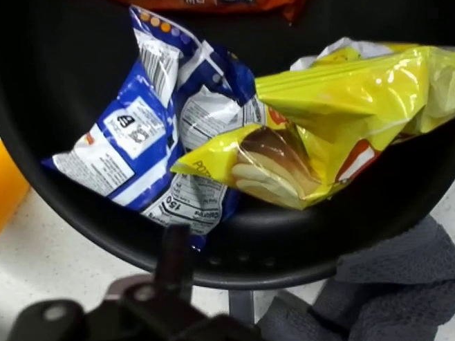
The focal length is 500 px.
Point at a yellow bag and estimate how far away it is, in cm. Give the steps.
Position in the image: (343, 104)
Edges: (311, 67), (371, 162)
Span in the image = √((371 - 311)² + (162 - 67)²) = 112 px
Real span ≈ 5.4 cm
Depth = focal length × real span / span in the image = 500 × 5.4 / 112 = 24.1 cm
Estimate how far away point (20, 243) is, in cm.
44.2
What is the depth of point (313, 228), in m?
0.361
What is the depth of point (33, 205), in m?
0.417
